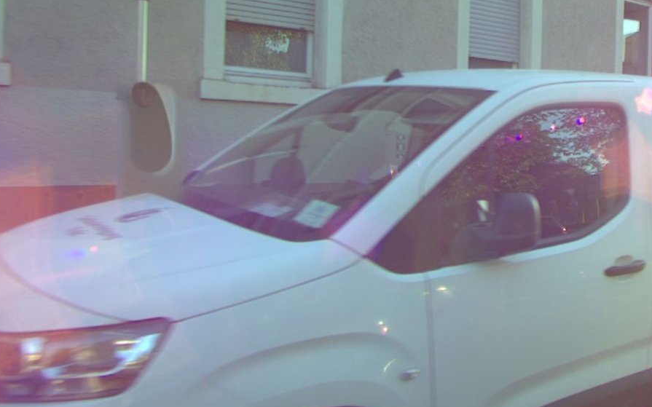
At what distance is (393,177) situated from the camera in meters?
2.36

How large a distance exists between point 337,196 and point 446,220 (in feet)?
5.64

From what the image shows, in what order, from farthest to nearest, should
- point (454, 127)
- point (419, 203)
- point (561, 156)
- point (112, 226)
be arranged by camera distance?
1. point (419, 203)
2. point (561, 156)
3. point (112, 226)
4. point (454, 127)

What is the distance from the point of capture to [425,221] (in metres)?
4.10

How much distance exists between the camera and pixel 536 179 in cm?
317

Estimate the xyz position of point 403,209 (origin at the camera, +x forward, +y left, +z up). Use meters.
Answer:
(4.15, -0.45, -0.03)

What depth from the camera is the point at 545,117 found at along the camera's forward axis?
2791 mm

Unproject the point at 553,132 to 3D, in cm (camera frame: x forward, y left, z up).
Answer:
(300, -98, 29)

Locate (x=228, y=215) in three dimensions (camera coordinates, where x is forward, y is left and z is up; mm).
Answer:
(2687, 339, -39)

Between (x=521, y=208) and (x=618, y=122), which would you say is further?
(x=521, y=208)

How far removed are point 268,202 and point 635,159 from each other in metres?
1.45

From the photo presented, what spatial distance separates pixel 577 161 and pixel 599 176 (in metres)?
0.18

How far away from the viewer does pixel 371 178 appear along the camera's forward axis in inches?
102

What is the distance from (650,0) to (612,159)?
335 inches

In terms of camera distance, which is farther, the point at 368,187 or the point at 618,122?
the point at 618,122

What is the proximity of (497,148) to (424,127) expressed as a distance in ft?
0.92

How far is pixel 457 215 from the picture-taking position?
3.90 meters

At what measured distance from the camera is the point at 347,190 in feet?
8.26

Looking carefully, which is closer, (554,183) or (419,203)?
(554,183)

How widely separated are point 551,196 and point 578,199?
0.19 meters

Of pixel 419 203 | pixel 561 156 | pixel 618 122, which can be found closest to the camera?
pixel 618 122

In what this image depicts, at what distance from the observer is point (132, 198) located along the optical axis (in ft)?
10.2

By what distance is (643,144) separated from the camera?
2843 millimetres
